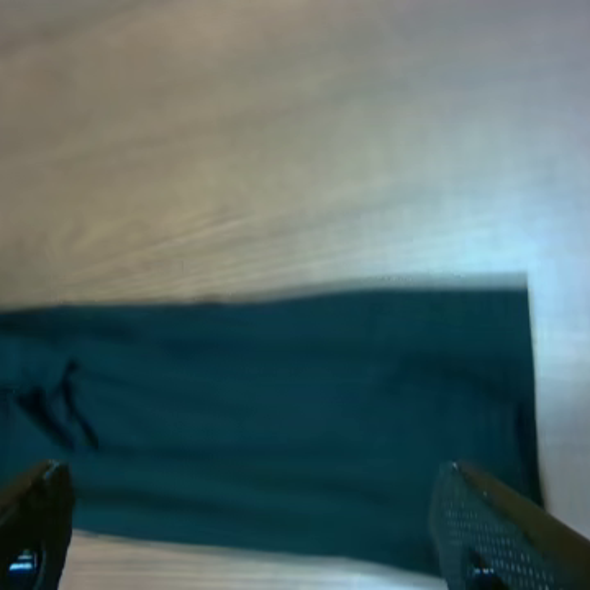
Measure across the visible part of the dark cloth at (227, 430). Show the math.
Real size ≈ 20.6 cm
Edges: (221, 304), (233, 546)
Size in the image = √((233 − 221)² + (546 − 304)²) = 242 px
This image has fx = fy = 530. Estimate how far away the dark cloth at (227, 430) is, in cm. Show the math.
Distance = focal length × real size ÷ size in the image = 530 × 20.6 ÷ 242 = 45.1 cm
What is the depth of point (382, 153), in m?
0.442
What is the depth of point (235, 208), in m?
0.496
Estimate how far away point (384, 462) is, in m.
0.405
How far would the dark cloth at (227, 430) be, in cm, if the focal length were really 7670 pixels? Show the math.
Distance = focal length × real size ÷ size in the image = 7670 × 20.6 ÷ 242 = 652.9 cm
